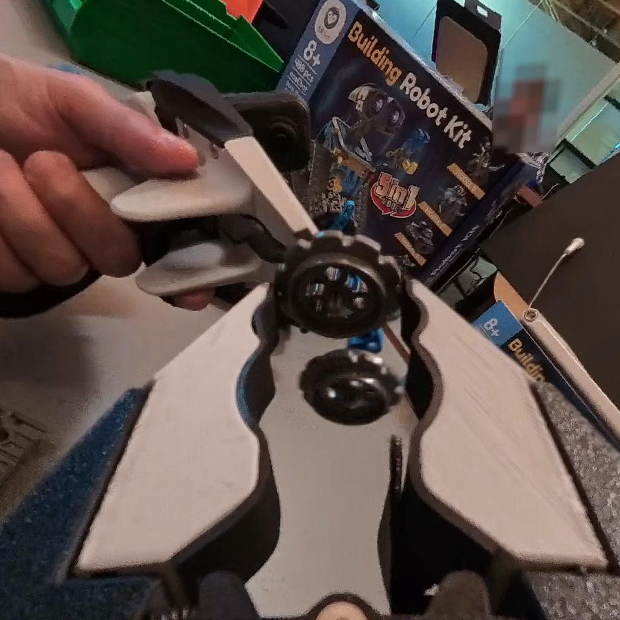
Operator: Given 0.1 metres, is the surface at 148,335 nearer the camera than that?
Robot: nope
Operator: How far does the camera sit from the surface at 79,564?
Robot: The z-distance from the camera to the surface at 79,564 is 0.063 metres.
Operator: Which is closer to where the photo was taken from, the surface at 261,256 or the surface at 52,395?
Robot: Weighing the surface at 261,256 against the surface at 52,395 for camera distance, the nearer is the surface at 261,256.
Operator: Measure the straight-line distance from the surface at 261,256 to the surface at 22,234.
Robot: The segment joining the surface at 261,256 and the surface at 22,234 has a length of 0.091 metres.
